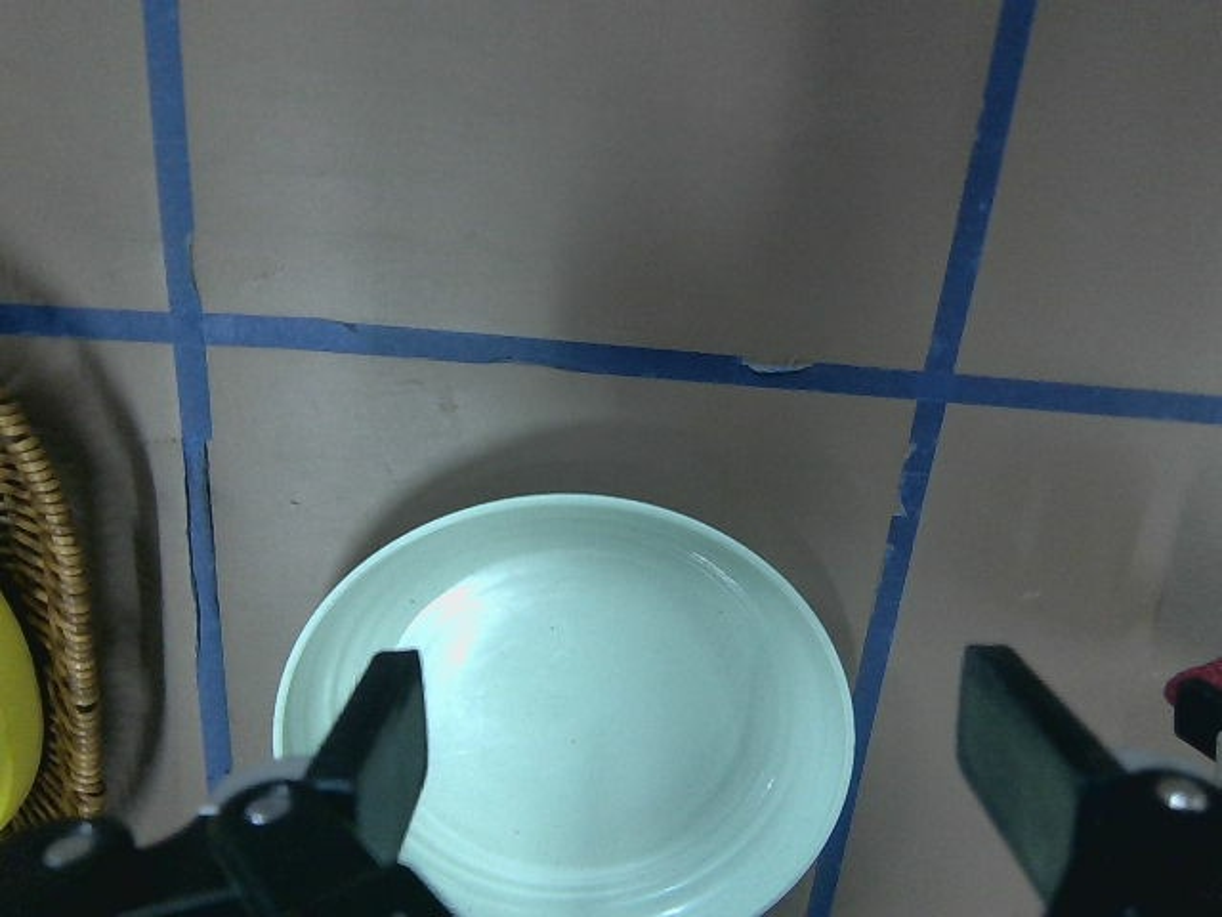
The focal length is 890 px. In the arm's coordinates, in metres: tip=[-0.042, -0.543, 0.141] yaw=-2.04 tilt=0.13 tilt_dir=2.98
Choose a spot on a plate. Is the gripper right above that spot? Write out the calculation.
Plate: at (638, 707)
Going straight down, the gripper lands at: (653, 437)
Offset right in the picture ≈ -0.007 m
Offset up in the picture ≈ -0.100 m
Picture right, in the arm's axes = (cos(yaw), sin(yaw)) = (cos(-2.04), sin(-2.04)) = (-0.452, -0.892)
Picture up, in the arm's axes = (-sin(yaw), cos(yaw)) = (0.892, -0.452)
Move = offset right × picture right + offset up × picture up = -0.007 × (-0.452, -0.892) + (-0.100) × (0.892, -0.452) = (-0.086, 0.051) m
New position = tip + move = (-0.042, -0.543) + (-0.086, 0.051) = (-0.128, -0.492) m
Distance to move = √((-0.086)² + 0.051²) = 0.100 m
Lined up (within 0.02 m)? 0.100 ≥ 0.02, so no
